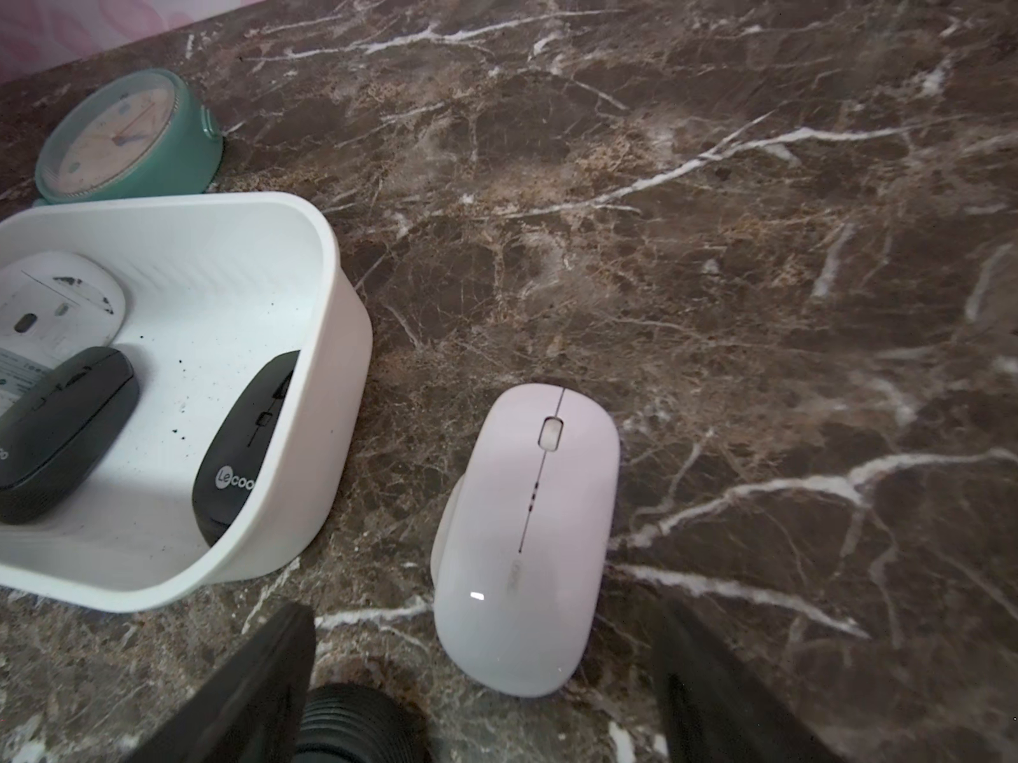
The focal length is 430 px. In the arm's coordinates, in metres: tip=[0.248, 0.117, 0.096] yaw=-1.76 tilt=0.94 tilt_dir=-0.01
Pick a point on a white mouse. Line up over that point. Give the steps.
White mouse: at (519, 549)
Where the gripper would land: (516, 621)
Error right in the picture ≈ 0.003 m
Error up in the picture ≈ 0.021 m
Picture right, in the arm's axes = (cos(yaw), sin(yaw)) = (cos(-1.76), sin(-1.76)) = (-0.188, -0.982)
Picture up, in the arm's axes = (-sin(yaw), cos(yaw)) = (0.982, -0.188)
Move = error right × picture right + error up × picture up = 0.003 × (-0.188, -0.982) + 0.021 × (0.982, -0.188) = (0.020, -0.007) m
Goal = tip + move = (0.248, 0.117) + (0.020, -0.007) = (0.268, 0.110) m
Length of the move = √(0.020² + (-0.007)²) = 0.021 m
Lined up before moving (within 0.02 m)? 0.021 ≥ 0.02, so no
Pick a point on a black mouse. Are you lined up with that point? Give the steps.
Black mouse: at (44, 443)
Where the gripper would land: (516, 621)
Error right in the picture ≈ -0.245 m
Error up in the picture ≈ 0.072 m
Picture right, in the arm's axes = (cos(yaw), sin(yaw)) = (cos(-1.76), sin(-1.76)) = (-0.188, -0.982)
Picture up, in the arm's axes = (-sin(yaw), cos(yaw)) = (0.982, -0.188)
Move = error right × picture right + error up × picture up = -0.245 × (-0.188, -0.982) + 0.072 × (0.982, -0.188) = (0.117, 0.227) m
Goal = tip + move = (0.248, 0.117) + (0.117, 0.227) = (0.365, 0.344) m
Length of the move = √(0.117² + 0.227²) = 0.255 m
Lined up (within 0.02 m)? 0.255 ≥ 0.02, so no
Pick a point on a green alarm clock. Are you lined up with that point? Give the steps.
Green alarm clock: at (137, 141)
Where the gripper would land: (516, 621)
Error right in the picture ≈ -0.260 m
Error up in the picture ≈ 0.280 m
Picture right, in the arm's axes = (cos(yaw), sin(yaw)) = (cos(-1.76), sin(-1.76)) = (-0.188, -0.982)
Picture up, in the arm's axes = (-sin(yaw), cos(yaw)) = (0.982, -0.188)
Move = error right × picture right + error up × picture up = -0.260 × (-0.188, -0.982) + 0.280 × (0.982, -0.188) = (0.324, 0.203) m
Goal = tip + move = (0.248, 0.117) + (0.324, 0.203) = (0.572, 0.320) m
Length of the move = √(0.324² + 0.203²) = 0.382 m
Lined up (within 0.02 m)? 0.382 ≥ 0.02, so no
